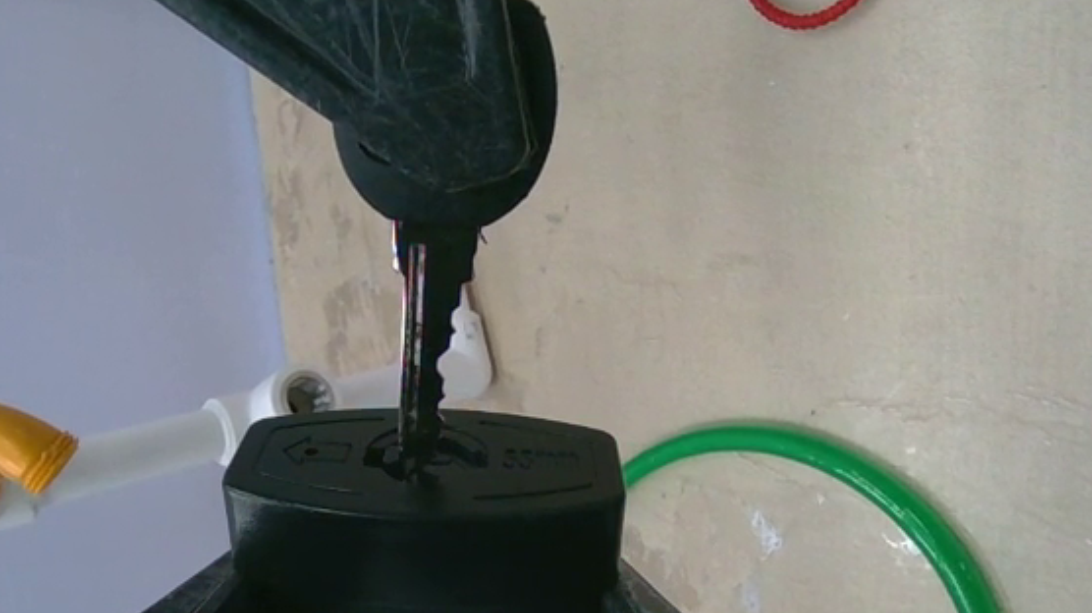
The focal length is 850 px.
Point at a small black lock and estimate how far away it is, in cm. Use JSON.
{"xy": [429, 576], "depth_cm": 11.3}
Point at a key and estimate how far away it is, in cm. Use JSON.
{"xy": [435, 248], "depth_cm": 10.8}
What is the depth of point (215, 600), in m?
0.11
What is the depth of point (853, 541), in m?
0.35
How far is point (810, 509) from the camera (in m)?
0.37
